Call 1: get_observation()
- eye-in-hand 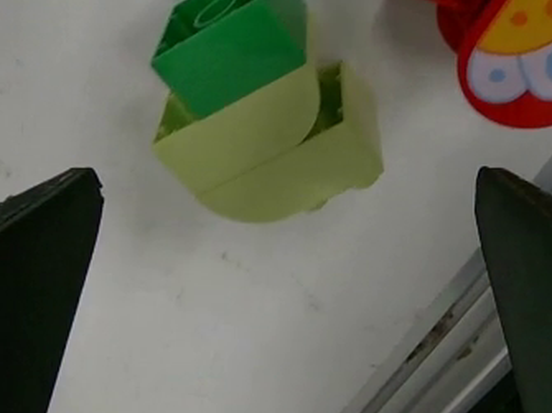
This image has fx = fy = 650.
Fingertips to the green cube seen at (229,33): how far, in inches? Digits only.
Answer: 1.4
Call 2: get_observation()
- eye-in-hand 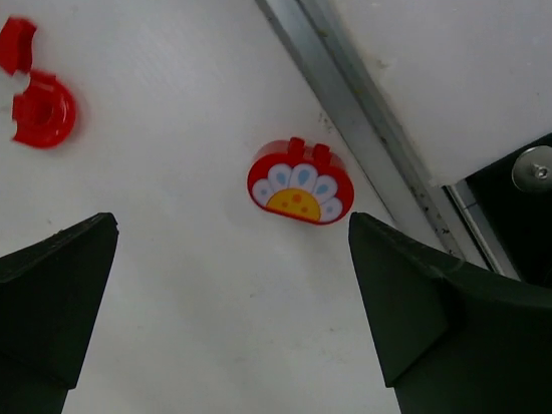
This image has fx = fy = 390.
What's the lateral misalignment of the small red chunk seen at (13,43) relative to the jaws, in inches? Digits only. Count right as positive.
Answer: -5.4
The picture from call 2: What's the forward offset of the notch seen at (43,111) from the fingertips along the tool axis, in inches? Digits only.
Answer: 4.4
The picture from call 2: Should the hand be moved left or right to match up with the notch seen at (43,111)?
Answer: left
